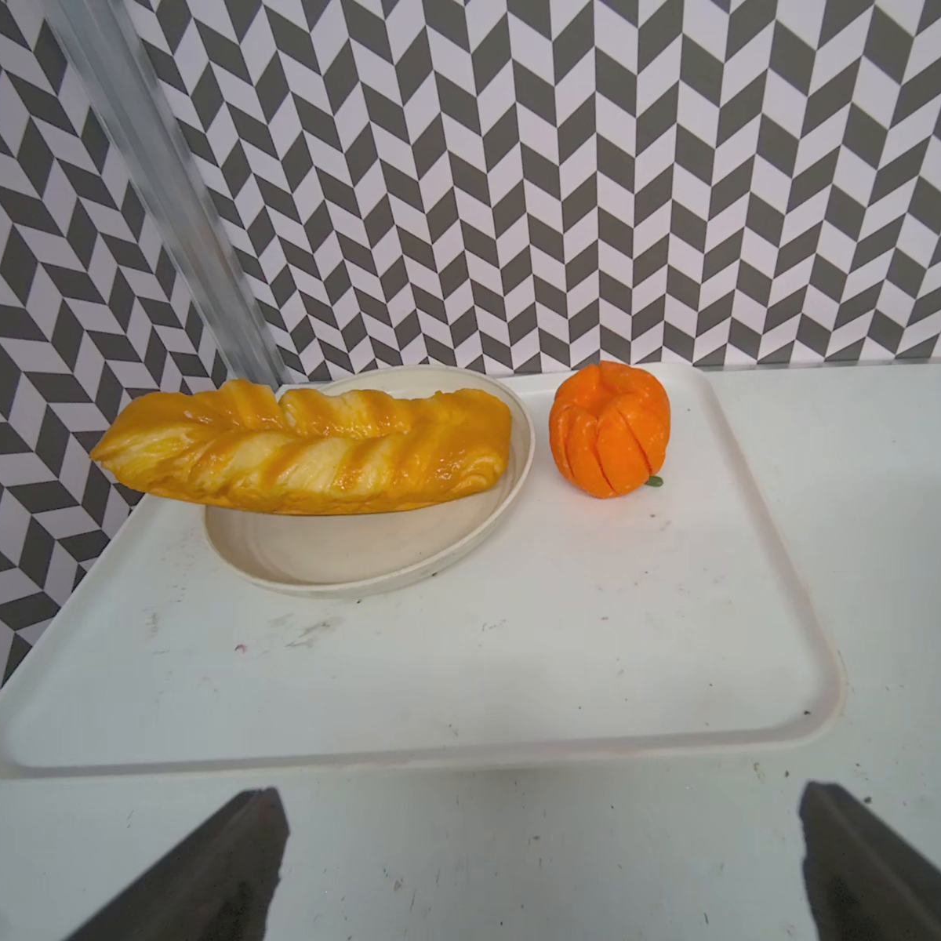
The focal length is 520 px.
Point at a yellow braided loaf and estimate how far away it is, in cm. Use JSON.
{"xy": [357, 452], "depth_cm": 27.9}
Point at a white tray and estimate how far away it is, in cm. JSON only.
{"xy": [623, 632], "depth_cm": 23.9}
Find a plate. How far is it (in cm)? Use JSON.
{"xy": [310, 557], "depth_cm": 29.7}
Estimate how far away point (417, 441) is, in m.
0.286
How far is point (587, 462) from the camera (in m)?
0.278
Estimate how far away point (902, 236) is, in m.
0.351
